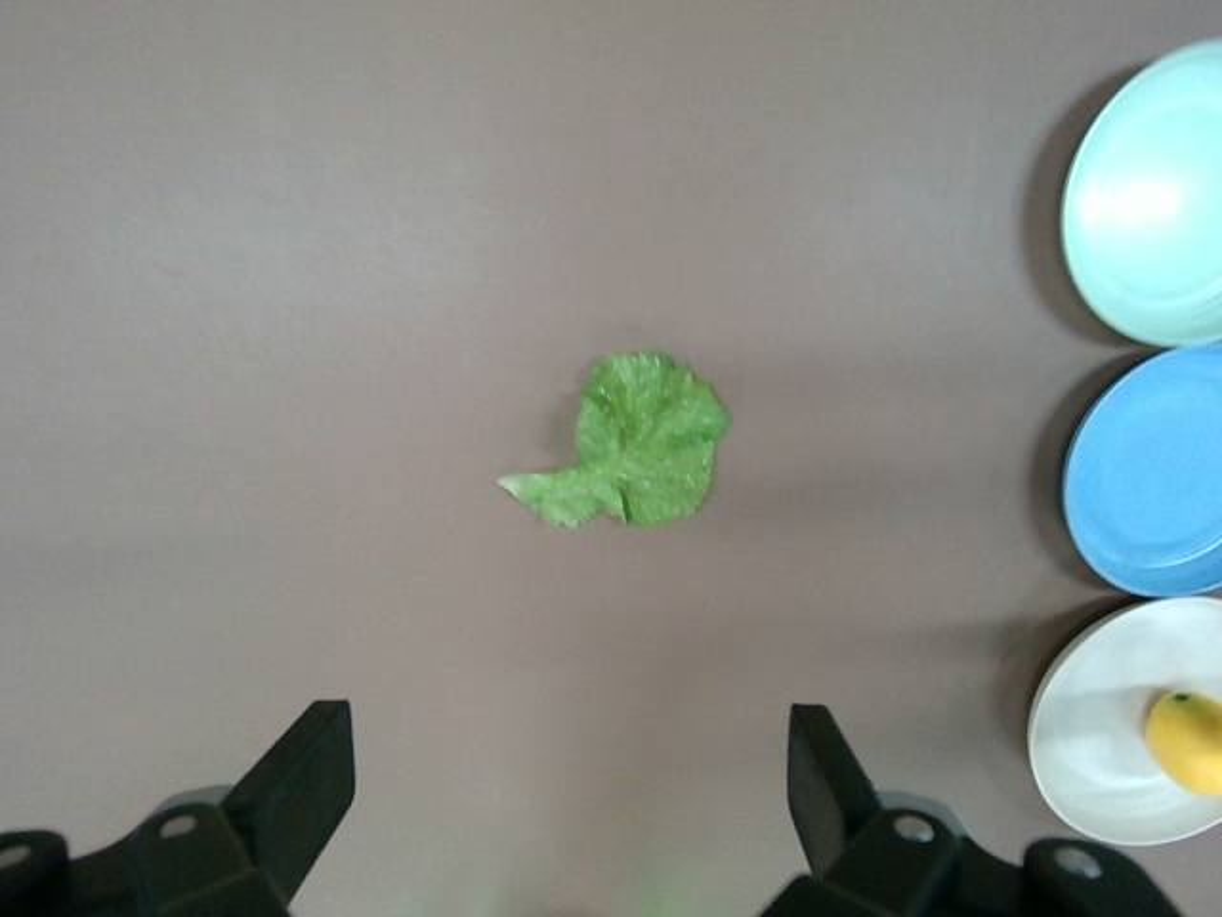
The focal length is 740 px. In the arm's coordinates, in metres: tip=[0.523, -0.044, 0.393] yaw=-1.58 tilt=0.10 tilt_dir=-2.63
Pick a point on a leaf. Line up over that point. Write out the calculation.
Leaf: at (652, 421)
Spot straight below the gripper: (575, 457)
Error right in the picture: about 0.057 m
Error up in the picture: about 0.027 m
Picture right, in the arm's axes = (cos(yaw), sin(yaw)) = (cos(-1.58), sin(-1.58)) = (-0.009, -1.000)
Picture up, in the arm's axes = (-sin(yaw), cos(yaw)) = (1.000, -0.009)
Move = error right * picture right + error up * picture up = 0.057 * (-0.009, -1.000) + 0.027 * (1.000, -0.009) = (0.026, -0.057) m
Goal = tip + move = (0.523, -0.044) + (0.026, -0.057) = (0.549, -0.101) m
Distance to move = sqrt(0.026^2 + (-0.057)^2) = 0.063 m
Lined up already (within 0.02 m)? 0.063 >= 0.02, so no
